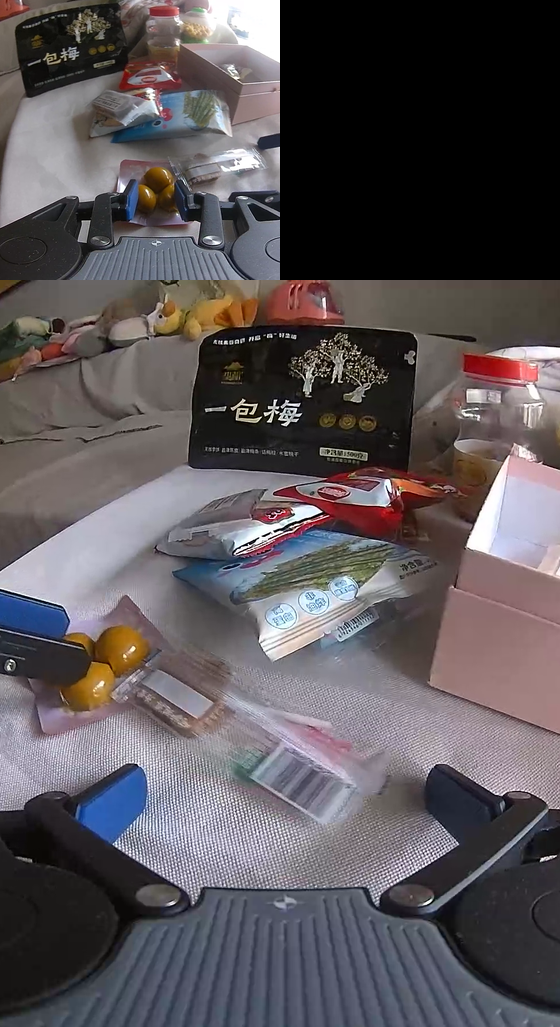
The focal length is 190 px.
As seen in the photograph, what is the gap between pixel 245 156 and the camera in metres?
0.207

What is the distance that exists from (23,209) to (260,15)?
2.661m

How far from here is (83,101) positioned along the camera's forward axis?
31.9 centimetres

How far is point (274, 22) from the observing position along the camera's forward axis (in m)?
1.633

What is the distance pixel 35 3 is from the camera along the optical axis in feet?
2.489

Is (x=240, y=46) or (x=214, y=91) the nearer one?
(x=214, y=91)

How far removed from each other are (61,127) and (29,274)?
252mm

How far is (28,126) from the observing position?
0.279 meters

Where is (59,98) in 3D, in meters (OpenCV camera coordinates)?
(-0.156, -0.080, 0.338)

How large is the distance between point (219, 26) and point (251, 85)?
0.358 metres

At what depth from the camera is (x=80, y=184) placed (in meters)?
0.196

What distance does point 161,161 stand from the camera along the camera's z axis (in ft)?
0.694

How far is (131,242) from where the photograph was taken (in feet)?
0.200

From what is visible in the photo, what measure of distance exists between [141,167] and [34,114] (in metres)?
0.228

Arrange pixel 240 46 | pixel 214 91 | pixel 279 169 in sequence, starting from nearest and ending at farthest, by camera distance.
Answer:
pixel 279 169 → pixel 214 91 → pixel 240 46

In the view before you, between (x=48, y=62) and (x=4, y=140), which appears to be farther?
(x=4, y=140)

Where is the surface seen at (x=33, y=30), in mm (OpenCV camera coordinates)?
(-223, -222, 295)

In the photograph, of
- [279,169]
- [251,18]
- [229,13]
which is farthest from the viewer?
[229,13]

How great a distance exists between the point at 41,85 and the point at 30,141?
15.5 cm

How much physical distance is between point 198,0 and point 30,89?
48.5cm

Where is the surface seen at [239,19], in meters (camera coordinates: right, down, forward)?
(1.310, -1.649, 1.919)

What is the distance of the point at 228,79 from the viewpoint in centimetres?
23.7
